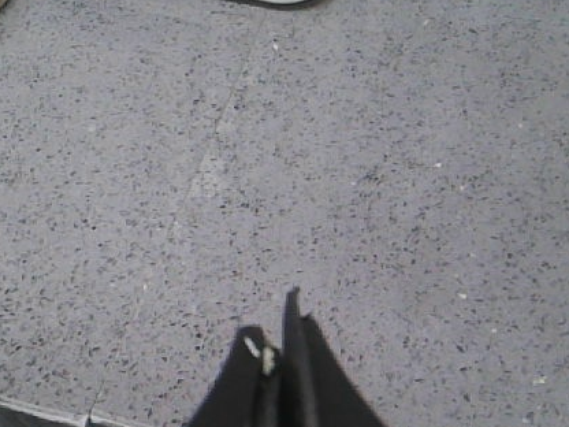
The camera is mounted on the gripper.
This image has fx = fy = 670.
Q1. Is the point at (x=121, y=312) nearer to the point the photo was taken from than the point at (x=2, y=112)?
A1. Yep.

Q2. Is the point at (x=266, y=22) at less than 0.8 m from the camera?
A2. Yep.

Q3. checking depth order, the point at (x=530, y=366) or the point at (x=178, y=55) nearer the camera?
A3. The point at (x=530, y=366).

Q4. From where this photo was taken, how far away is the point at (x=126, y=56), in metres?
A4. 0.375 m.

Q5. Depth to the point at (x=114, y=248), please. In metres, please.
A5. 0.297 m.

